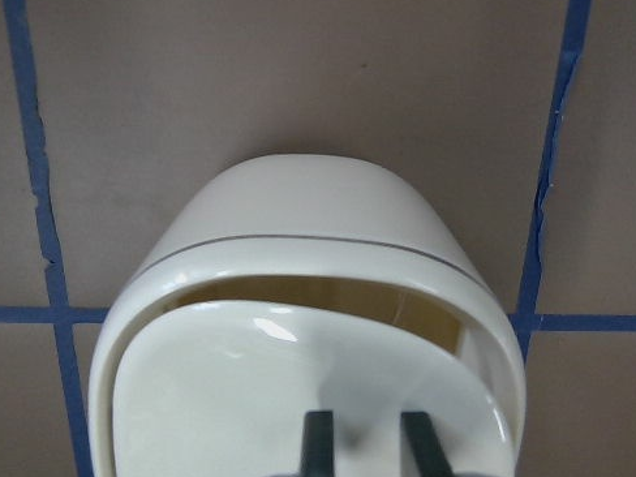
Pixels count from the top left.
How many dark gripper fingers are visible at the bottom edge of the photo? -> There are two dark gripper fingers visible.
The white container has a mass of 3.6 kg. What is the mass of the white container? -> The mass of the white container is 3.6 kg.
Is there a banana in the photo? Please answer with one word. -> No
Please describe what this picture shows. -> The picture shows a white container with a glossy white lid tilted in its opening, standing on a brownish tiled surface with blue lines, with two dark gripper fingers at the bottom edge.
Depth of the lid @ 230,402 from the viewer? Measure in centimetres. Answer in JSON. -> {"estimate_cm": 16.4}
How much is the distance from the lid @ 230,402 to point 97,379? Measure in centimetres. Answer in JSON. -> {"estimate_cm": 3.9}
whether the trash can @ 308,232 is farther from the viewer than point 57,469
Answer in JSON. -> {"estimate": false}
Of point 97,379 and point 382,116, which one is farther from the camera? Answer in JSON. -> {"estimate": "point 382,116"}
